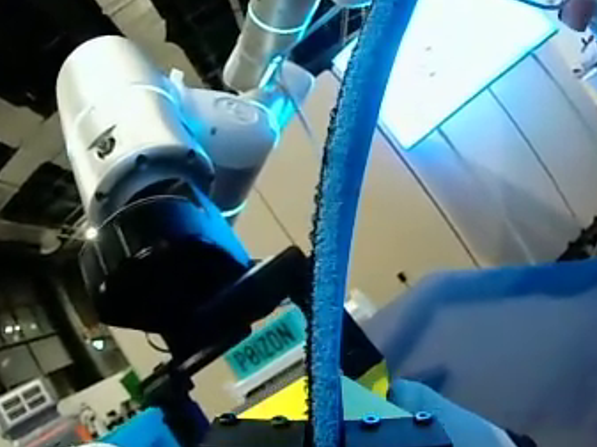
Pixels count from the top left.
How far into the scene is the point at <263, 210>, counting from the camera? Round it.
Close to 2.3 m.
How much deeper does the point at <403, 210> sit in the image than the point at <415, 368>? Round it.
1.6 m behind.
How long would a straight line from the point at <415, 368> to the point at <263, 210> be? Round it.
1.9 m
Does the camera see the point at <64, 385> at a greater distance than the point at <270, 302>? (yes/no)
Yes
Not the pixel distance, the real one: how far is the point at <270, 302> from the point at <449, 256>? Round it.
Roughly 2.0 m.
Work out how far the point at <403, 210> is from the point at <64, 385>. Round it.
I get 7.3 m.
